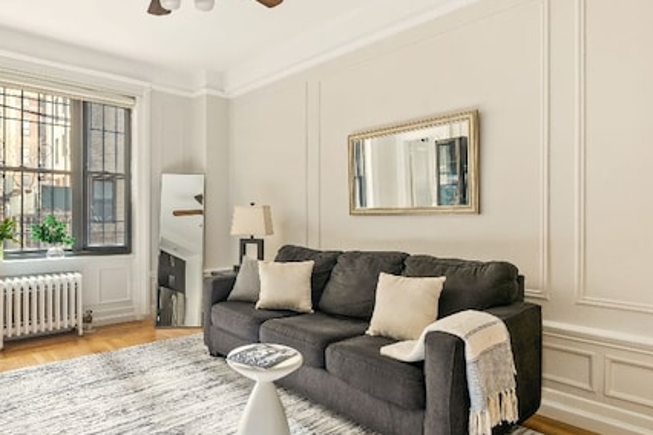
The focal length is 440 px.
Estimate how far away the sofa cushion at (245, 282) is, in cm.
368.4
